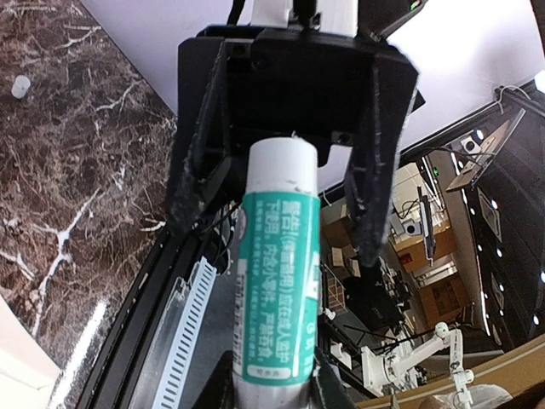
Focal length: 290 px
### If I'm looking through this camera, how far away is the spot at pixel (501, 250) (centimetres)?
400.6 cm

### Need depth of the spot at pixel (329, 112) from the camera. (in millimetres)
135 mm

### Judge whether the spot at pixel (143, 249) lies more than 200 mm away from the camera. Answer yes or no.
yes

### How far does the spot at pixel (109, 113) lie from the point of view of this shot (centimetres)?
44.7 cm

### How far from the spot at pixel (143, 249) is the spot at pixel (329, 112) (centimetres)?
35.3 cm

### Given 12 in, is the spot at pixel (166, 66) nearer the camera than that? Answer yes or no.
no

